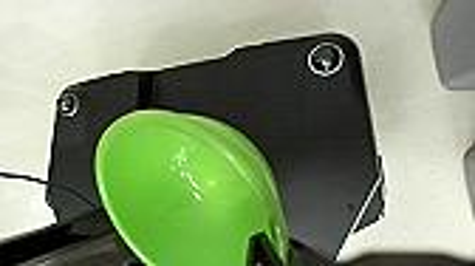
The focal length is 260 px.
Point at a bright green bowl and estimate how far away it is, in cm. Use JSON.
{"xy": [188, 185], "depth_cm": 17.7}
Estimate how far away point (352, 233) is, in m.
0.367
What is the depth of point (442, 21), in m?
0.581
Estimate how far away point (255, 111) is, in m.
0.435
